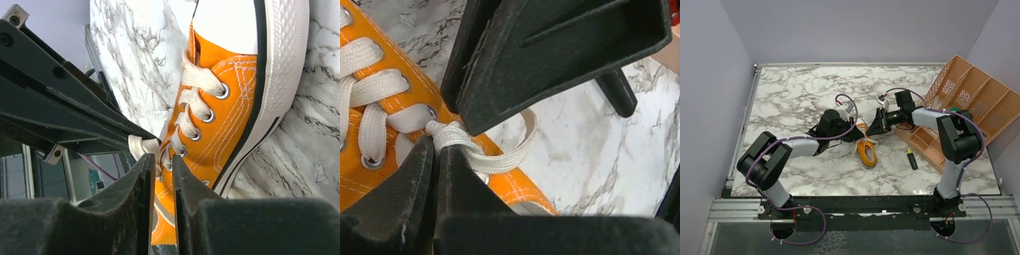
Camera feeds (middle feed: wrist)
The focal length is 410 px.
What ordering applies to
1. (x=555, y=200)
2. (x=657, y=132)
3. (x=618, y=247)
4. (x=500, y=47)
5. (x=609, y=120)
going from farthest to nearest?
(x=657, y=132), (x=609, y=120), (x=555, y=200), (x=500, y=47), (x=618, y=247)

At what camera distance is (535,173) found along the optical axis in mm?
291

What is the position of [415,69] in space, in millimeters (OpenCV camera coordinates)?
(-38, -24, 162)

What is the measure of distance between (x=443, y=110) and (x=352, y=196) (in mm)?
48

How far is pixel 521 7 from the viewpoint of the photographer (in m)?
0.131

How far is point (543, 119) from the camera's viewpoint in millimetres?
299

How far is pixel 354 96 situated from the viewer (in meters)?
0.146

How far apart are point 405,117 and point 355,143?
21 mm

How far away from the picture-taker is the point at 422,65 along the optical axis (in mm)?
225

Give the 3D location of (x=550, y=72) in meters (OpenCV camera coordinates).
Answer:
(0.014, -0.020, 0.151)

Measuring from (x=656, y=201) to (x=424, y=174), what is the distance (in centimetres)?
35.4

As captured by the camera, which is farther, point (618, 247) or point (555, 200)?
point (555, 200)

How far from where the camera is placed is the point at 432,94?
0.163m

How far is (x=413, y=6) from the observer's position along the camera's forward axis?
0.221 m

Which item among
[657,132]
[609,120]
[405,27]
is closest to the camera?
[405,27]

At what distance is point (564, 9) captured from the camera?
0.141 metres

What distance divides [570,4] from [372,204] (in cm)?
9.6

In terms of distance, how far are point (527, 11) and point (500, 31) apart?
0.011 meters

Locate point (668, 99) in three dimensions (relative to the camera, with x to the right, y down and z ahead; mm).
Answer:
(163, -31, 446)

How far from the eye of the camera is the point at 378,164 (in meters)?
0.153

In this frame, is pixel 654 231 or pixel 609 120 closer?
pixel 654 231

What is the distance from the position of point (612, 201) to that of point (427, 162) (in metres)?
0.275

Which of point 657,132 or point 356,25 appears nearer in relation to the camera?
point 356,25
